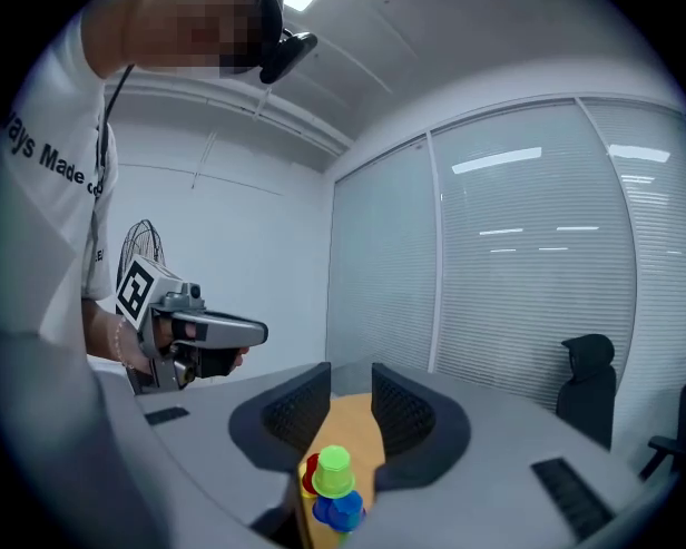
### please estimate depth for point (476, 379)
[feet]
2.2 ft, roughly.

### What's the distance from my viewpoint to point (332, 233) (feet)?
It's 5.7 ft away.

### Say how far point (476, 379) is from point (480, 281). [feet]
Around 1.8 ft, point to point.

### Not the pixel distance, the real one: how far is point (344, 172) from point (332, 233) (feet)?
It's about 2.2 ft.

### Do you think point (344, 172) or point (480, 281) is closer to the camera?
That would be point (480, 281).

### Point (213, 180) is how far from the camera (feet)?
Close to 4.0 ft.

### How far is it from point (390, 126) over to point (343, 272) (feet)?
Just about 4.7 ft.

